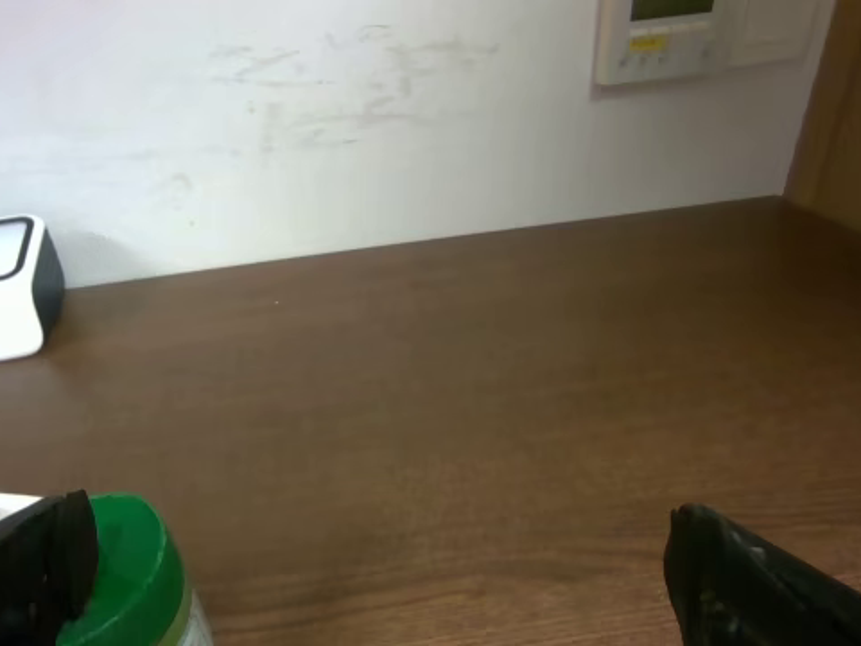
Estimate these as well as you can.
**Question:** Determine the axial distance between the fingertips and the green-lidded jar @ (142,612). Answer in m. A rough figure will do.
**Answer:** 0.06 meters

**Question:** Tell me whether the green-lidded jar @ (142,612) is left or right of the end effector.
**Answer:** Left

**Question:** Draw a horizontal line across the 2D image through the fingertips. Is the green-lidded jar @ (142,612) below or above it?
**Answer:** Below

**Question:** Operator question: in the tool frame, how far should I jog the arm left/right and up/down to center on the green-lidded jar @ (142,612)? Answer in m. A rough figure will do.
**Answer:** Left by 0.07 meters, then down by 0.09 meters

